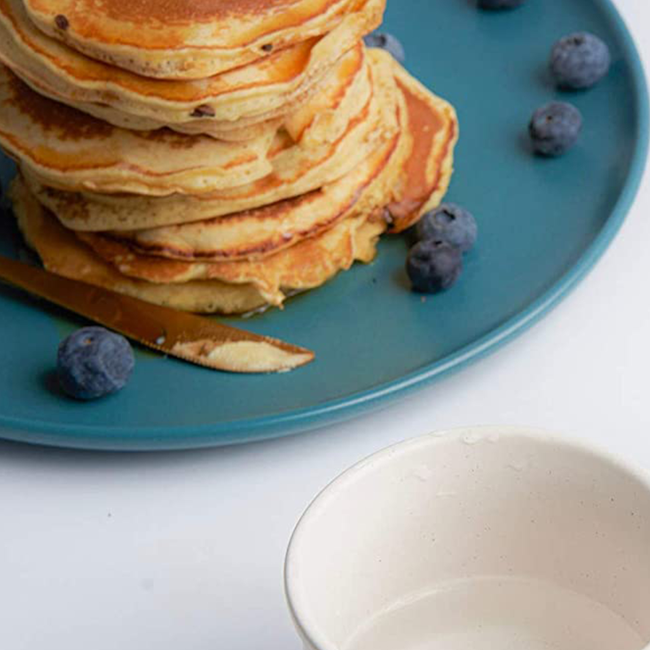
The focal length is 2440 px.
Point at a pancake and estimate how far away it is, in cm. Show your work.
Location: (281, 253)
Opposite edges: (45, 265), (451, 168)
Apparent span = sqrt((451 - 45)**2 + (265 - 168)**2) = 417 px
Physical span ~ 12.0 cm
Distance = focal length * physical span / apparent span = 2440 * 12.0 / 417 = 70.2 cm
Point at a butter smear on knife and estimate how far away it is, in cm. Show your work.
Location: (243, 355)
Opposite edges: (171, 348), (308, 361)
Apparent span = sqrt((308 - 171)**2 + (361 - 348)**2) = 138 px
Physical span ~ 3.8 cm
Distance = focal length * physical span / apparent span = 2440 * 3.8 / 138 = 67.2 cm
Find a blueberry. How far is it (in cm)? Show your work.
Location: (94, 362)
Opposite edges: (57, 377), (129, 347)
Apparent span = sqrt((129 - 57)**2 + (377 - 347)**2) = 78 px
Physical span ~ 2.1 cm
Distance = focal length * physical span / apparent span = 2440 * 2.1 / 78 = 65.7 cm
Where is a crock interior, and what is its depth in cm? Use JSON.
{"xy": [487, 564], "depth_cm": 58.9}
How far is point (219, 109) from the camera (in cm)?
65.0
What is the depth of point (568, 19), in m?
0.81
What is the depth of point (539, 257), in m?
0.71
